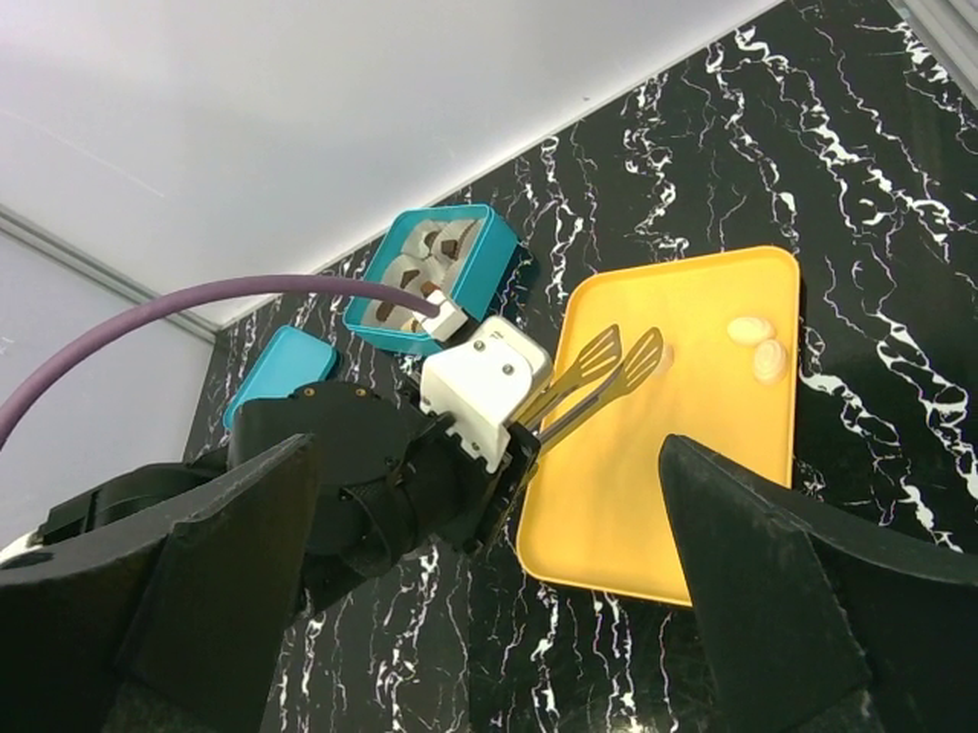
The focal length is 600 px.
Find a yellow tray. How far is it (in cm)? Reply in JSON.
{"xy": [596, 533], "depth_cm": 49.8}
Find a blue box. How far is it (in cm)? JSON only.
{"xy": [483, 268], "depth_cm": 69.6}
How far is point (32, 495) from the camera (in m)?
0.841
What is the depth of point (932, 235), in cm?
45.3
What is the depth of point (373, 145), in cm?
83.9
